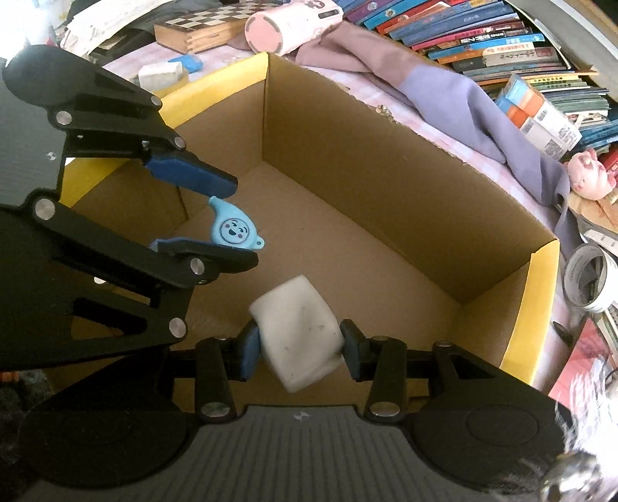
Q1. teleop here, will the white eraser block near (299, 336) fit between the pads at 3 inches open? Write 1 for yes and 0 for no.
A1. 1

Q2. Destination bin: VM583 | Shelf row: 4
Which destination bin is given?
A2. Bin VM583

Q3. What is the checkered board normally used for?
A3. It is used for playing board games such as chess.

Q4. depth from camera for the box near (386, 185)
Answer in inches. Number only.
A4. 7.7

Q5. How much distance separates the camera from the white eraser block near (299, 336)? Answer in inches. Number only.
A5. 5.1

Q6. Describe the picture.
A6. Two black grippers, one holding a white block and the other by a small light blue item with a face on it, are over an open cardboard box on a cluttered surface with books around it.

